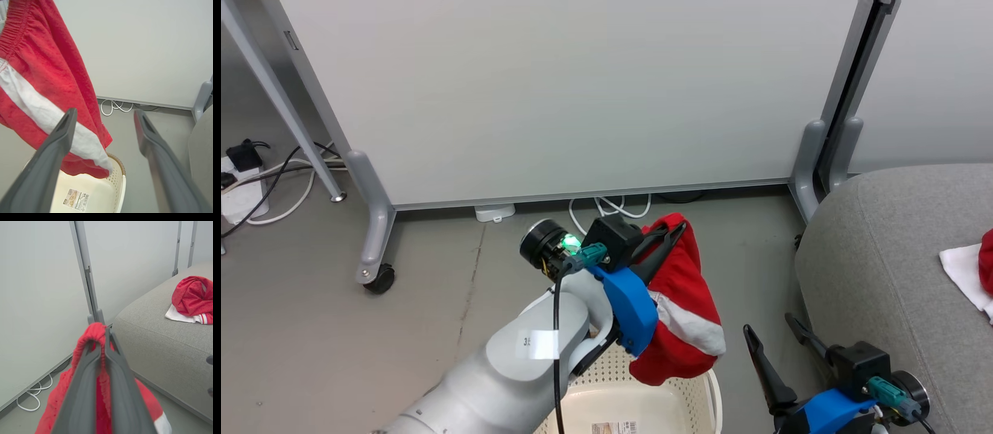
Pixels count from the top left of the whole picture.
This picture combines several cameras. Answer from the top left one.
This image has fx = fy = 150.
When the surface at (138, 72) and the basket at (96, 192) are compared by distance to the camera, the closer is the basket at (96, 192).
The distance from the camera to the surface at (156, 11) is 55.0 centimetres.
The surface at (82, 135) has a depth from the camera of 15.8 centimetres.
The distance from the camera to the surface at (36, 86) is 12.8 centimetres.
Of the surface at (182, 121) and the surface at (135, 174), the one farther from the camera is the surface at (182, 121).
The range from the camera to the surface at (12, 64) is 11.9 centimetres.
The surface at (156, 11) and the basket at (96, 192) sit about 72.0 centimetres from each other.
